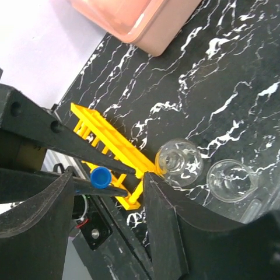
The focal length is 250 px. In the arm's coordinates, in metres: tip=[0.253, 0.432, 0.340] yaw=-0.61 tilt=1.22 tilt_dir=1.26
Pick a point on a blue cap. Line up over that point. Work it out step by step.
Blue cap: pixel (100, 176)
Going straight down, the gripper lands at: (234, 191)
Offset right in the picture ≈ -0.004 m
Offset up in the picture ≈ -0.001 m
Picture right, in the arm's axes = (cos(yaw), sin(yaw)) = (cos(-0.61), sin(-0.61)) = (0.820, -0.573)
Picture up, in the arm's axes = (-sin(yaw), cos(yaw)) = (0.573, 0.820)
Move = offset right * picture right + offset up * picture up = -0.004 * (0.820, -0.573) + (-0.001) * (0.573, 0.820) = (-0.004, 0.001) m
Target = tip + move = (0.253, 0.432) + (-0.004, 0.001) = (0.249, 0.433) m
Length of the move = sqrt((-0.004)^2 + 0.001^2) = 0.004 m
Already lined up (within 0.02 m)? 0.004 < 0.02, so yes
